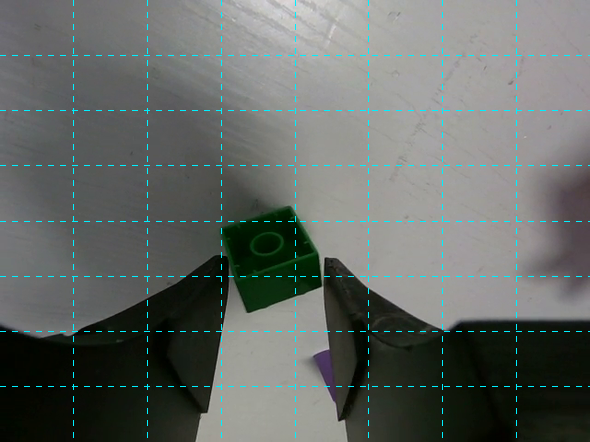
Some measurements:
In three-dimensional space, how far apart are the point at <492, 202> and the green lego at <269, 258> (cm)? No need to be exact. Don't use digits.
Fourteen centimetres.

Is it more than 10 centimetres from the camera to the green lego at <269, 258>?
Yes.

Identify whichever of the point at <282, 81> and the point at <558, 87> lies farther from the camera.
The point at <558, 87>.

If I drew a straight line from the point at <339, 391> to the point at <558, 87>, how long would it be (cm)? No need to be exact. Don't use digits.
Sixteen centimetres.

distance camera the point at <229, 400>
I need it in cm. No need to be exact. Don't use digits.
Twenty-three centimetres.

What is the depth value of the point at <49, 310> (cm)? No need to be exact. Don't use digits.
Fifteen centimetres.

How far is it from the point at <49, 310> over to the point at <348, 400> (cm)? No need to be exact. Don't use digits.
Twelve centimetres.

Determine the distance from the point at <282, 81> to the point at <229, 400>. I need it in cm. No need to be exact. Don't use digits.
Twenty centimetres.

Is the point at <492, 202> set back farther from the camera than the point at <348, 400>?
Yes.

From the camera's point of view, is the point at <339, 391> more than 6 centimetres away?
Yes.

